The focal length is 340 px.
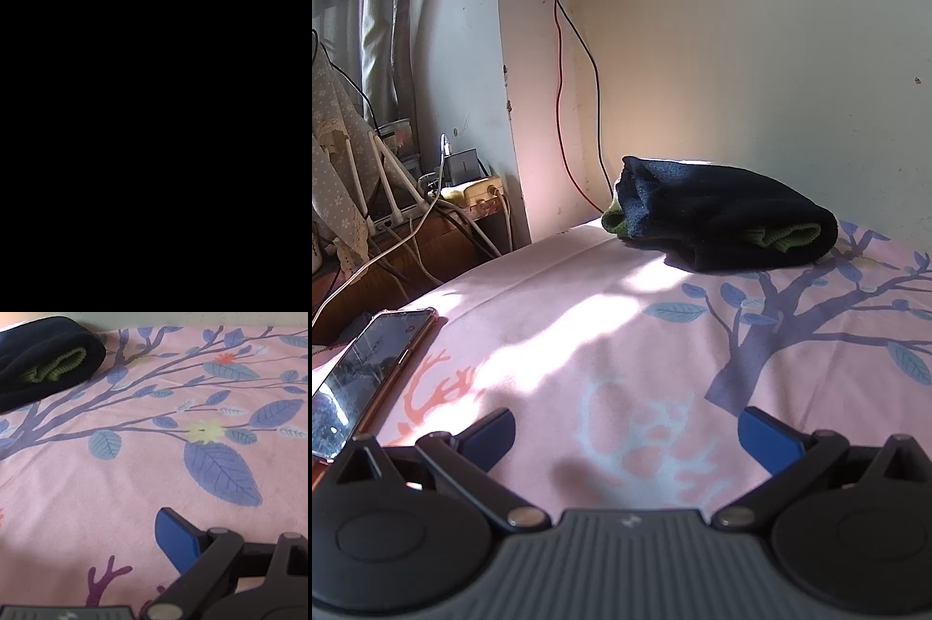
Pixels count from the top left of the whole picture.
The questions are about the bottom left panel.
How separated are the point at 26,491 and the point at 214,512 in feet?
0.429

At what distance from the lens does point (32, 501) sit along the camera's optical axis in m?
0.214

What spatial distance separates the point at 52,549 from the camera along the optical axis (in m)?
0.178

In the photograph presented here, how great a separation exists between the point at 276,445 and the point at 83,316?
1.116 ft

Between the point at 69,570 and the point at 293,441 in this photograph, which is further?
the point at 293,441

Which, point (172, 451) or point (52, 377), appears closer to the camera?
point (172, 451)

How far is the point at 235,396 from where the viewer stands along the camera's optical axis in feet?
0.864

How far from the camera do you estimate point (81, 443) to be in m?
0.259

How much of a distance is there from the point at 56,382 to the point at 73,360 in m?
0.031

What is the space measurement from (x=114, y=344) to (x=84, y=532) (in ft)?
1.033

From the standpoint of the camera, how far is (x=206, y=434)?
0.768 ft

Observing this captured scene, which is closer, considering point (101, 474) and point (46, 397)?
point (101, 474)

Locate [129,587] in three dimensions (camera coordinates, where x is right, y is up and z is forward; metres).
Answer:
(-0.010, -0.056, 0.148)

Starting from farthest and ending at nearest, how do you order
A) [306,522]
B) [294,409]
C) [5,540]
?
[294,409], [5,540], [306,522]

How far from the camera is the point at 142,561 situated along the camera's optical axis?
0.161m

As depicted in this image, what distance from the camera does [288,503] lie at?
16.7 centimetres

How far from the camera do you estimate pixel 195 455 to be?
219mm

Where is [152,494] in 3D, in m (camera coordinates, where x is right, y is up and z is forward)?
(-0.001, -0.017, 0.199)

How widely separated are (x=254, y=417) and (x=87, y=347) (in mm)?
206

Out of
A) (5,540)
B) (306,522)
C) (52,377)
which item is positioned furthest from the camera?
(52,377)

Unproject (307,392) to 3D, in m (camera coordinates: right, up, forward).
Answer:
(0.125, 0.054, 0.244)

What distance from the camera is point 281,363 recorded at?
30.2 cm
